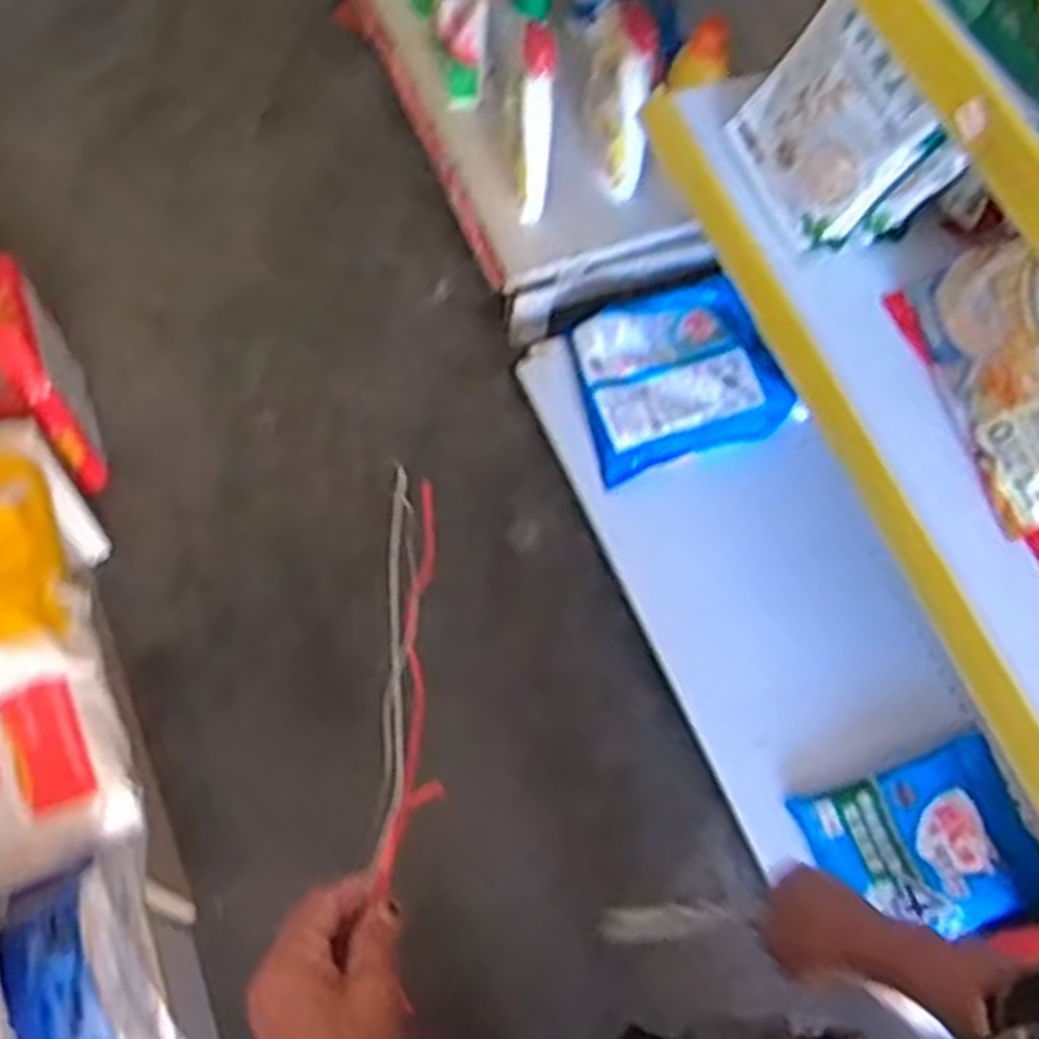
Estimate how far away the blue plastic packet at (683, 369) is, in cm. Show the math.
Edges: (597, 457), (795, 392)
Actual size ≈ 28.6 cm
Size in pixels = √((795 - 597)² + (457 - 392)²) = 208 px
Focal length ≈ 1100 px
Distance = focal length · actual size / size in pixels = 1100 · 28.6 / 208 = 151.2 cm
